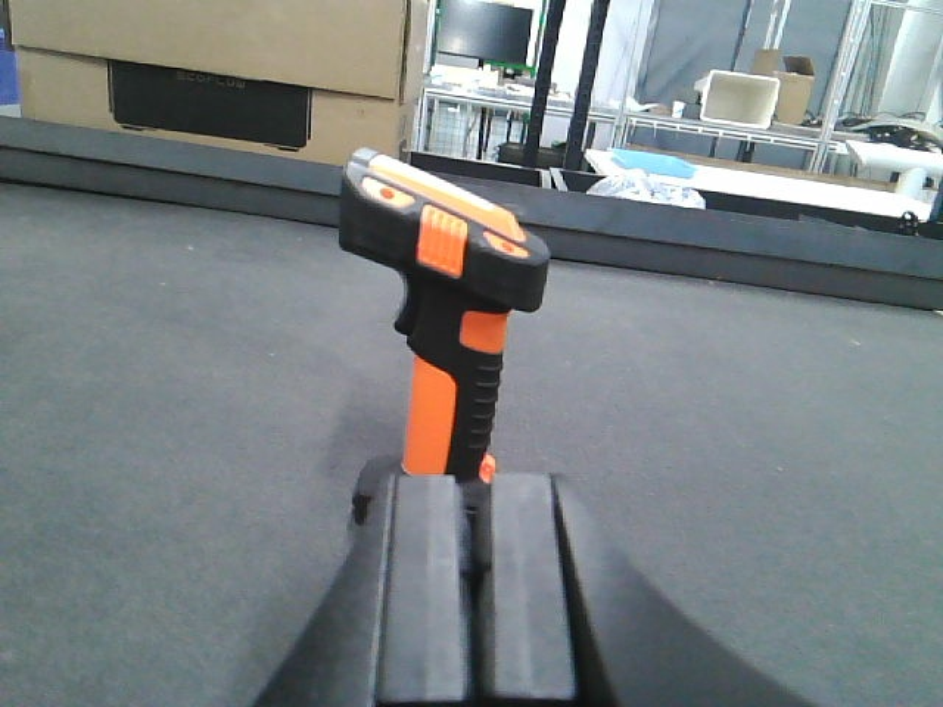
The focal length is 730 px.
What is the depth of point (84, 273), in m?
0.664
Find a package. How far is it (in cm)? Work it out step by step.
Pixel: (305, 124)
Edge pixels: (207, 144), (217, 75)
Apparent span = sqrt((217 - 207)**2 + (144 - 75)**2) = 70 px
Physical span ~ 8.5 cm
Depth = focal length * physical span / apparent span = 730 * 8.5 / 70 = 88.6 cm
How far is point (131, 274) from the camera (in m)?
0.675
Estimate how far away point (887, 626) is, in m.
0.358
